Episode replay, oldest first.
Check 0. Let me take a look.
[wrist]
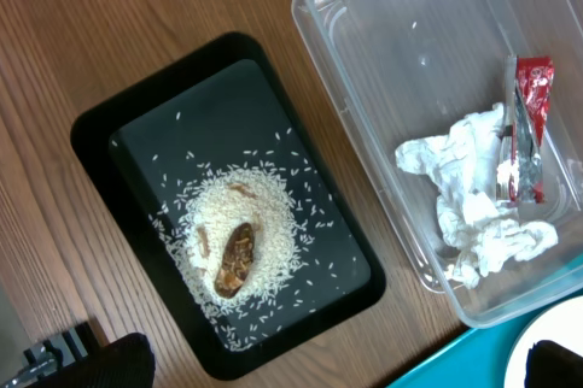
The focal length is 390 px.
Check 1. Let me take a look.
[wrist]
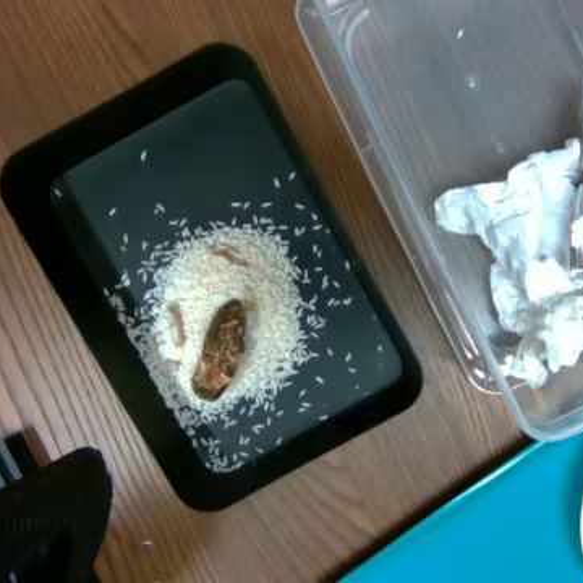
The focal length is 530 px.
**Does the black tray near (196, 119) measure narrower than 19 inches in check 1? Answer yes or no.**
Yes.

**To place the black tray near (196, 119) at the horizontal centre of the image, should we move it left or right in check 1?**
Right.

